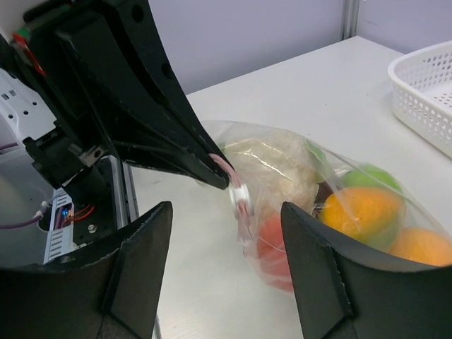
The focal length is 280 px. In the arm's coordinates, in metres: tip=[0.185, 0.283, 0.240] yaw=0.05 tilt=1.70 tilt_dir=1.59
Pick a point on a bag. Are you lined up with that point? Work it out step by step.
Bag: at (280, 172)
Spot straight below the gripper: below the image
Gap right in the image ≈ 0.038 m
Gap up in the image ≈ 0.073 m
Image right, in the arm's axes = (cos(yaw), sin(yaw)) = (cos(0.05), sin(0.05)) = (0.999, 0.050)
Image up, in the arm's axes = (-sin(yaw), cos(yaw)) = (-0.050, 0.999)
Move = gap right · image right + gap up · image up = 0.038 · (0.999, 0.050) + 0.073 · (-0.050, 0.999) = (0.034, 0.075) m
New position = tip + move = (0.185, 0.283) + (0.034, 0.075) = (0.219, 0.358) m
Distance to move = √(0.034² + 0.075²) = 0.082 m
Lined up (within 0.02 m)? 0.082 ≥ 0.02, so no
